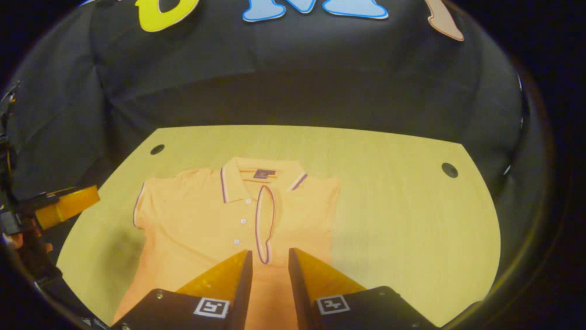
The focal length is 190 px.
[request] What depth does the camera see pixel (269, 91) at? In meters, please.
[reply] 0.470m
[request] Tell me how far it is between pixel (244, 297) and the wooden table seen at (405, 231). In meters, please.
[reply] 0.273m
